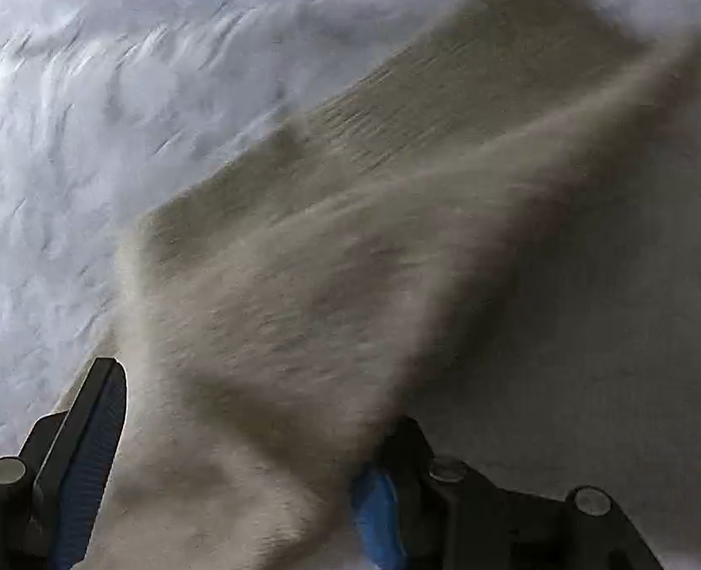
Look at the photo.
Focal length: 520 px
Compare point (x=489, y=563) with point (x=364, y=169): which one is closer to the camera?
point (x=489, y=563)
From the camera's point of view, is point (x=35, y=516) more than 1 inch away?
yes
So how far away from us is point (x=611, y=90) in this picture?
4.0 inches
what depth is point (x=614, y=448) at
4.1 inches
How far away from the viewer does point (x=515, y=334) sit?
4.7 inches
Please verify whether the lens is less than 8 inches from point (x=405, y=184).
yes
